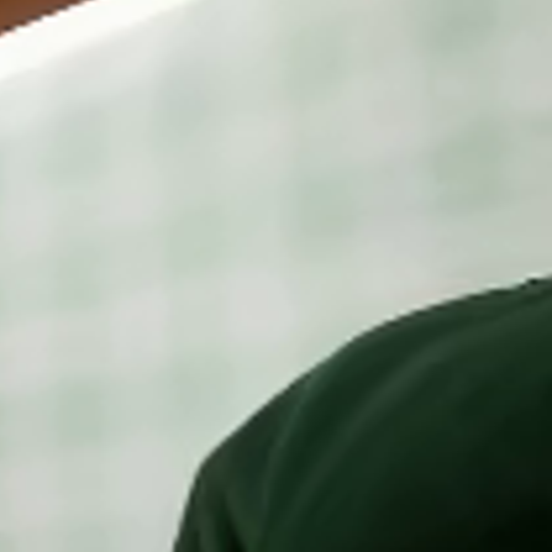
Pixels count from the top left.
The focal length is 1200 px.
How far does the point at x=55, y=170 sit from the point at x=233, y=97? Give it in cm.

12.5

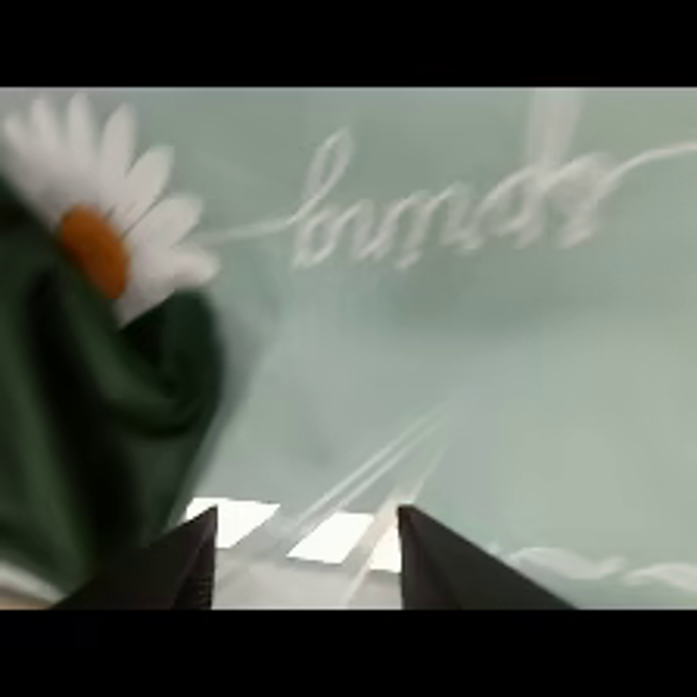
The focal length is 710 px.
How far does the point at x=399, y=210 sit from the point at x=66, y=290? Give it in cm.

14.6

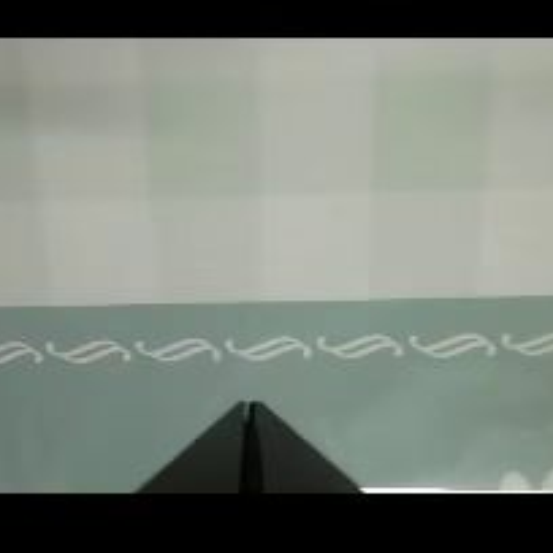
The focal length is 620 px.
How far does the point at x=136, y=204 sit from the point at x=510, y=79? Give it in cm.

14.4

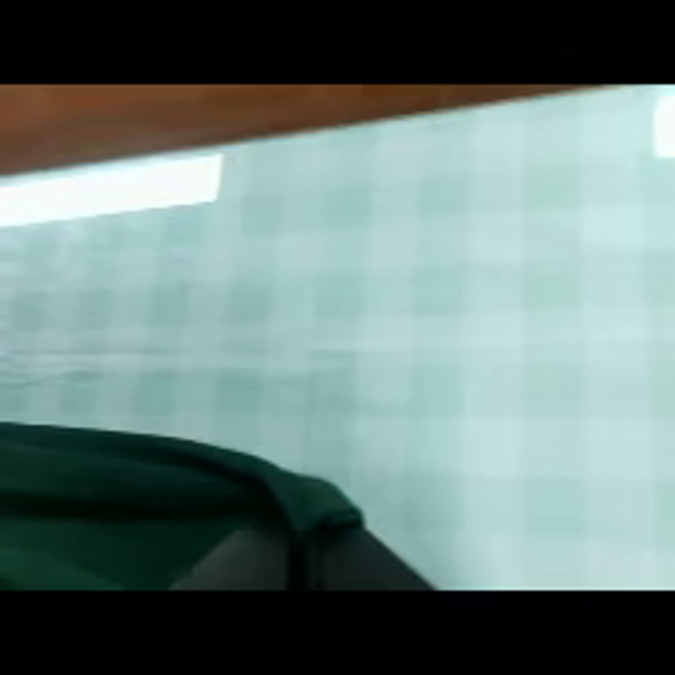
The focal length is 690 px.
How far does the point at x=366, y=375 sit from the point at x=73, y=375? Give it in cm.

26.0

